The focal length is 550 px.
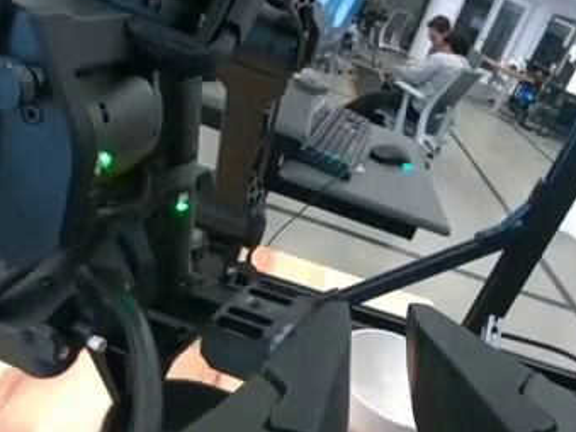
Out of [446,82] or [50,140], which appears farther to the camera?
[446,82]

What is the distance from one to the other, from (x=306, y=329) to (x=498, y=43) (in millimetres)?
5410

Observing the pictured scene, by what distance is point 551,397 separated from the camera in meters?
0.064

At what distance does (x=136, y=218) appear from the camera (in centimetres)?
23.5

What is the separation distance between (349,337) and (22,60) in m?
0.120

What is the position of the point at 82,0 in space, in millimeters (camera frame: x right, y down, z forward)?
(-65, -68, 182)

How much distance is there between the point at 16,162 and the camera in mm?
160

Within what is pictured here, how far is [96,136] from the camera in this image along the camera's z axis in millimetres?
165

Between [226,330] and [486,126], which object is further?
[486,126]

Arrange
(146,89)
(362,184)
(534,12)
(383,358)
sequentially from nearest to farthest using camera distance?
(146,89) → (383,358) → (362,184) → (534,12)

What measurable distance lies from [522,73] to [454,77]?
176.2 centimetres

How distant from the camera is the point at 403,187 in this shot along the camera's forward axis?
3.783ft

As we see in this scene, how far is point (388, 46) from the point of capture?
479.7 centimetres

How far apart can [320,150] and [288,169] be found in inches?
3.50

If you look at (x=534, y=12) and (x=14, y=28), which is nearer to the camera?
(x=14, y=28)

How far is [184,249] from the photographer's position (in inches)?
10.40

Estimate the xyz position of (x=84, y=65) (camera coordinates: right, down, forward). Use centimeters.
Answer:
(-5.9, -4.4, 16.5)

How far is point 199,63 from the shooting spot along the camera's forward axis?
20.1 cm

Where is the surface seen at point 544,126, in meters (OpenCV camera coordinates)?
(2.443, -0.850, 5.071)

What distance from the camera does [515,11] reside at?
474.0cm

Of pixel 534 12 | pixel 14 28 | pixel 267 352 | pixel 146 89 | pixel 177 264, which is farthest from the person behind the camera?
pixel 534 12

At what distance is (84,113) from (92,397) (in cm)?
43.7

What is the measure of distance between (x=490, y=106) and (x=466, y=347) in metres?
5.472
